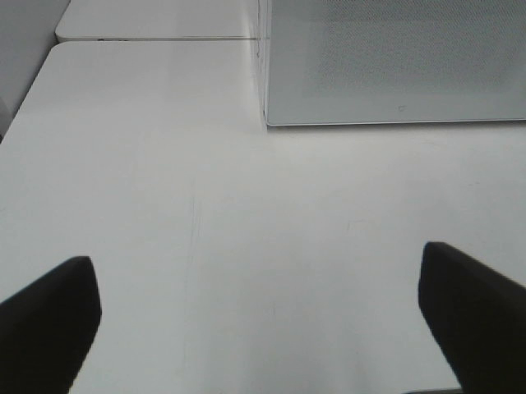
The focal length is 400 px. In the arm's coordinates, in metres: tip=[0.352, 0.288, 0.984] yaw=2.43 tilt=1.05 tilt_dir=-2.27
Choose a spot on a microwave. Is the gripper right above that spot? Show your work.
Microwave: at (342, 61)
Where the gripper would land: below the picture
Offset right in the picture ≈ 0.094 m
Offset up in the picture ≈ 0.357 m
Picture right, in the arm's axes = (cos(yaw), sin(yaw)) = (cos(2.43), sin(2.43)) = (-0.757, 0.653)
Picture up, in the arm's axes = (-sin(yaw), cos(yaw)) = (-0.653, -0.757)
Move = offset right * picture right + offset up * picture up = 0.094 * (-0.757, 0.653) + 0.357 * (-0.653, -0.757) = (-0.304, -0.209) m
New position = tip + move = (0.352, 0.288) + (-0.304, -0.209) = (0.048, 0.079) m
Distance to move = sqrt((-0.304)^2 + (-0.209)^2) = 0.369 m
Lined up (within 0.02 m)? 0.369 >= 0.02, so no
